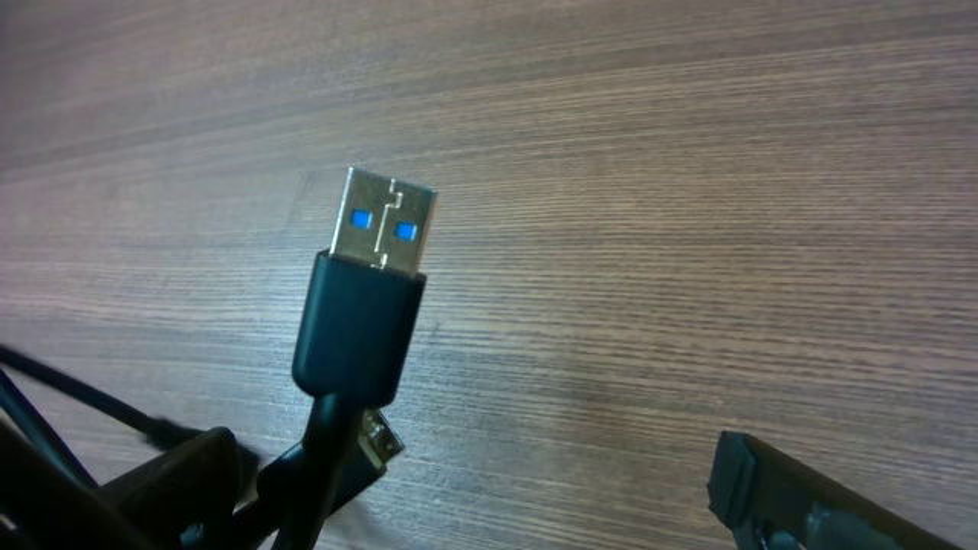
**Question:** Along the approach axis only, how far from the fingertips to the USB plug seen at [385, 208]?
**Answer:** 0.018 m

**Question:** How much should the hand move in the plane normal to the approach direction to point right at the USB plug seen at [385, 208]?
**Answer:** 0.018 m to the left, then 0.043 m up

